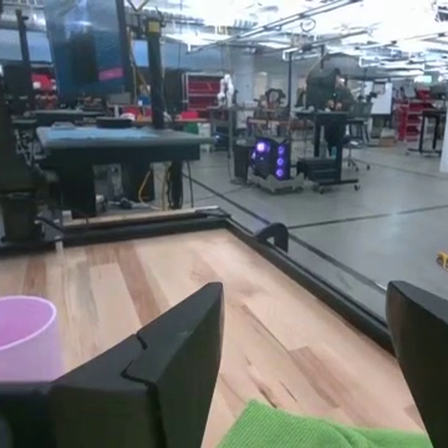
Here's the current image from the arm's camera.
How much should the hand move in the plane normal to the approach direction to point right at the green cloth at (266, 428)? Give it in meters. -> left 0.010m, down 0.154m
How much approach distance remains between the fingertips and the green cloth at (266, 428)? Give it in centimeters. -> 9.8cm
